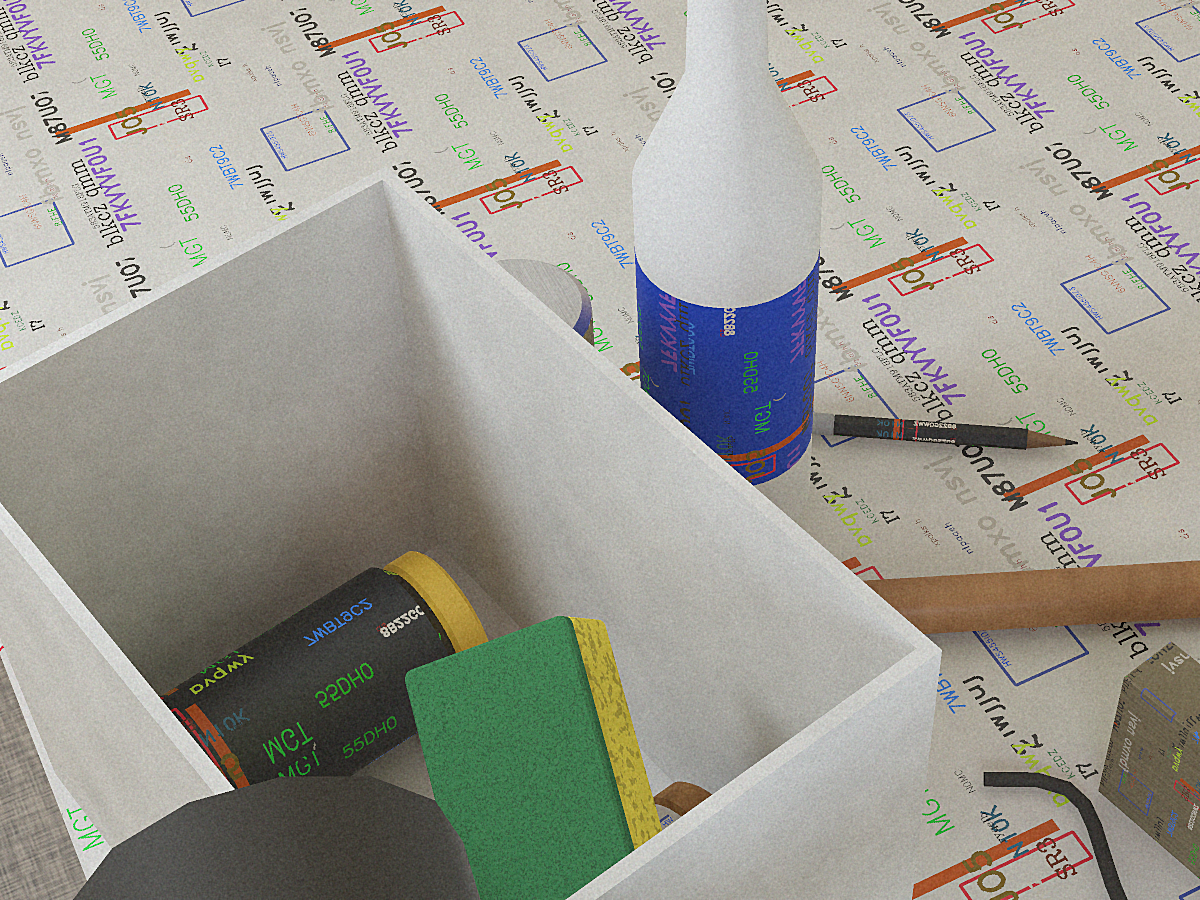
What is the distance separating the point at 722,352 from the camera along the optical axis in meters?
0.90

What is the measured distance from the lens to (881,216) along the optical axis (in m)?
1.13

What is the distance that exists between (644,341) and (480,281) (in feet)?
0.45

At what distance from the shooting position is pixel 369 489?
937 millimetres

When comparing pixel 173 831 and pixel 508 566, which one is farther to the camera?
pixel 508 566

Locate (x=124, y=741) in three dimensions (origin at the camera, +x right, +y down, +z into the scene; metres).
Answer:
(-0.159, 0.098, 0.735)

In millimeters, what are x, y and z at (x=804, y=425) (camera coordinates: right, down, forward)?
(89, -11, 956)

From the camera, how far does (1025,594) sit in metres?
0.93

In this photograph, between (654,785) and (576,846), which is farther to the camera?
(654,785)

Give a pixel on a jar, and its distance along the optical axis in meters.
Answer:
(328, 677), 0.865 meters

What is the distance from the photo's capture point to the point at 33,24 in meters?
1.27

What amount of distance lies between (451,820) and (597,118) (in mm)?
539

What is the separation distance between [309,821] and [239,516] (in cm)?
52.7

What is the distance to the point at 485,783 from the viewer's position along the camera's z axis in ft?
2.45

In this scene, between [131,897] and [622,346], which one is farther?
[622,346]

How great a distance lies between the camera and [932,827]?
2.907 feet

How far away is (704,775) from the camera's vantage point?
2.855ft

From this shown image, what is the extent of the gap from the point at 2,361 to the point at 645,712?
1.316ft
